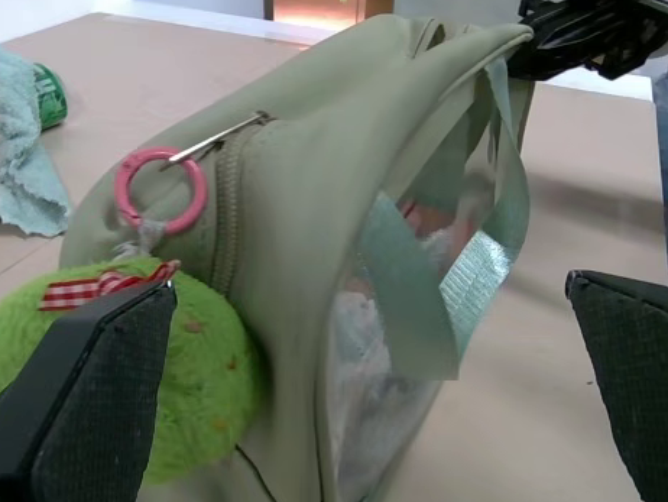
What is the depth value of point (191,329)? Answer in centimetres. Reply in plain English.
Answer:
The z-distance from the camera to point (191,329) is 12 cm.
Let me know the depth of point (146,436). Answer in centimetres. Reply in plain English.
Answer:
The distance from the camera to point (146,436) is 9 cm.
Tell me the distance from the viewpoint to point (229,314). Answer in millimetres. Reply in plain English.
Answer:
From the lens, point (229,314) is about 130 mm away.
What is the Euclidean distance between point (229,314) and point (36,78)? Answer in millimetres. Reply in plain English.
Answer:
Point (229,314) and point (36,78) sit about 435 mm from each other.
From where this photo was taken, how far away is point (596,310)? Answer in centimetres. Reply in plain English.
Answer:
The camera sees point (596,310) at a depth of 9 cm.
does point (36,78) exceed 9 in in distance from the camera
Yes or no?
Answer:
yes
